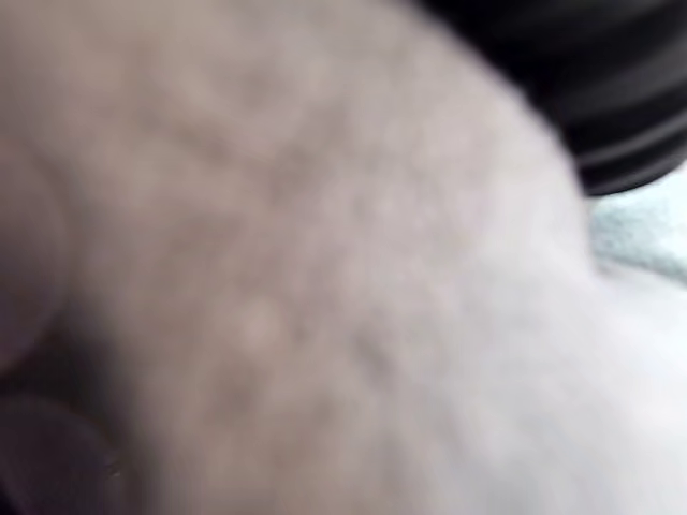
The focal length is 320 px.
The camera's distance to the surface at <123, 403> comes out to 3.6 inches.
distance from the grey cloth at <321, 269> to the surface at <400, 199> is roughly 0.9 inches
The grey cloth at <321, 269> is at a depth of 2.4 inches.
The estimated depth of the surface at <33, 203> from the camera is 2.7 inches.
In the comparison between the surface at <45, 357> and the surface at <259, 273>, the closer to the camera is the surface at <259, 273>.
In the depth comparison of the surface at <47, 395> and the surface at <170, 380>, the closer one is the surface at <170, 380>.
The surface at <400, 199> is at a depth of 2.8 inches.
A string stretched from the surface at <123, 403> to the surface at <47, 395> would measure 0.8 inches.
